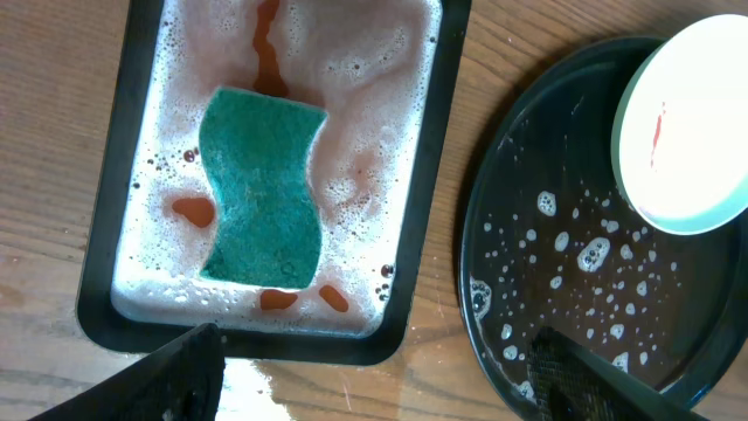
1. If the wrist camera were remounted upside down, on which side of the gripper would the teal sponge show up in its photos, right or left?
right
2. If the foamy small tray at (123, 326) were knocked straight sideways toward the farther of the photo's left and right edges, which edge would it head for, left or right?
right
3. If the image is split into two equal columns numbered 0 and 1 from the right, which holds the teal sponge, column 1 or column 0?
column 1
